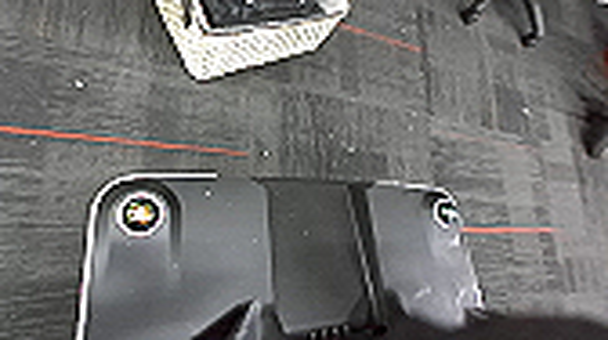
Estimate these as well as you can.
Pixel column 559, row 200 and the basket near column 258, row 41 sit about 1404 mm from each other.
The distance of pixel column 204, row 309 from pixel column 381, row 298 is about 295 mm.
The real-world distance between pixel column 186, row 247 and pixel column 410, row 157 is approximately 796 mm.
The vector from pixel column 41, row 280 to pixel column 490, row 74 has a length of 1560 mm.
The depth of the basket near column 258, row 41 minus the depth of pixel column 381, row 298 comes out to 161 mm.
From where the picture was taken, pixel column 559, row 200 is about 1358 mm away.
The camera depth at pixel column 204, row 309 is 421 mm.
